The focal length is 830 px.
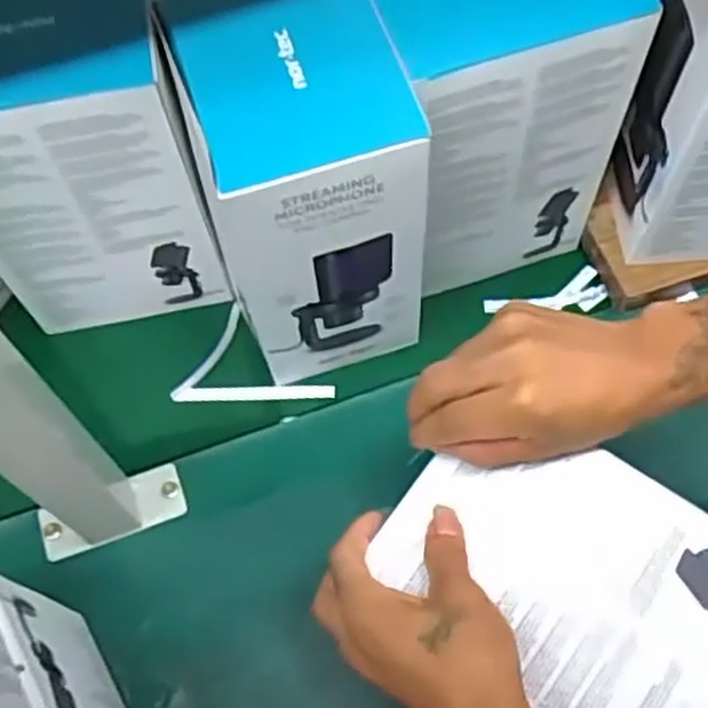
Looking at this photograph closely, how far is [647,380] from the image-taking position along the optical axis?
16.28 inches

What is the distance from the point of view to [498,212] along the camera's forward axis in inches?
23.43

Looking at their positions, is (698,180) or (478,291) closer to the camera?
(698,180)

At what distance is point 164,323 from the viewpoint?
690 millimetres

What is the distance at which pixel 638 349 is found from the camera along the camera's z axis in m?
0.420

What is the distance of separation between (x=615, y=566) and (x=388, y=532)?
0.405 ft

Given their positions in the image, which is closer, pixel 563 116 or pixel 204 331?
pixel 563 116

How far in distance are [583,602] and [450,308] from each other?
28.4 cm

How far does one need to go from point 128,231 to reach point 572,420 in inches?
12.56

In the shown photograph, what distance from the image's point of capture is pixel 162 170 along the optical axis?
515 mm

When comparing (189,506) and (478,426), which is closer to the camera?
(478,426)

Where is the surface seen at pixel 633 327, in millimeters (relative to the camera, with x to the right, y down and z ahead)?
(143, -13, 428)

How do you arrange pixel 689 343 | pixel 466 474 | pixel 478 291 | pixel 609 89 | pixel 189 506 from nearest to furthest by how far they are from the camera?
pixel 689 343 → pixel 466 474 → pixel 609 89 → pixel 189 506 → pixel 478 291

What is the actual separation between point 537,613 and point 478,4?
1.110 feet

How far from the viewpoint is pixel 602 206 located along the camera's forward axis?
651 millimetres

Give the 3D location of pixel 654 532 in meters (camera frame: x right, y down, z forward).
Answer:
(0.163, 0.097, 0.445)

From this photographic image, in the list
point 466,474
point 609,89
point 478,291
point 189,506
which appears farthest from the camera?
point 478,291

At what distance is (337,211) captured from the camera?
0.463 meters

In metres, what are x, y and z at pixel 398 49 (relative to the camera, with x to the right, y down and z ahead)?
(0.024, -0.165, 0.462)

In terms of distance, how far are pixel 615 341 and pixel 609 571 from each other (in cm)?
12.4

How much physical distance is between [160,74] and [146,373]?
305mm

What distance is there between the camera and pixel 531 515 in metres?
0.452

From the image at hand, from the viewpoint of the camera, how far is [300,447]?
0.597m
